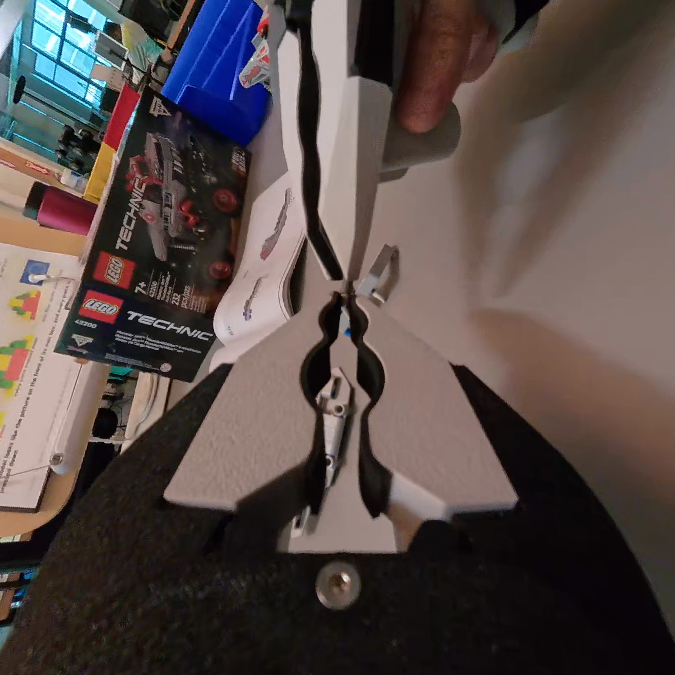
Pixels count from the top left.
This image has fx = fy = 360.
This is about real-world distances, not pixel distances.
Can you measure point <495, 137> to point <644, 393>? -> 152 millimetres
Which of point <644, 344> and point <238, 669> is at the front, depth-wise? -> Point <238, 669>
From the viewpoint of this shot, is point <495, 137> under 100 millimetres away? -> Nope
Point <644, 393> vs point <459, 225>: is the first one nearer the camera? -> Yep
How far is point <644, 344> from point <459, 225>? -> 108 millimetres
Say which is more distant from the camera: point <258, 298> or point <458, 589>. -> Point <258, 298>
